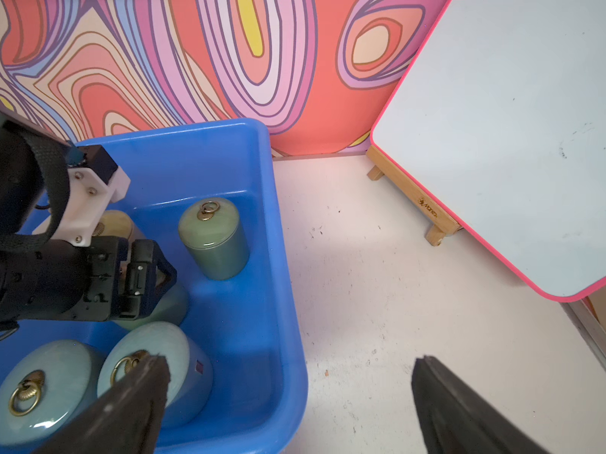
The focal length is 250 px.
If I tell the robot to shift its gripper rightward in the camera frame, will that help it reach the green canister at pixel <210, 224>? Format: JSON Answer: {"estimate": "no"}
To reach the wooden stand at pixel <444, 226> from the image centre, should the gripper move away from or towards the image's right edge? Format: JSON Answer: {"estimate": "towards"}
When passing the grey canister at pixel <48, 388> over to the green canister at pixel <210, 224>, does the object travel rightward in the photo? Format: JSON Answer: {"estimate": "yes"}
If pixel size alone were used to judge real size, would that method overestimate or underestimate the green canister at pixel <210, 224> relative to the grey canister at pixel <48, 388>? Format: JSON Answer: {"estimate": "underestimate"}
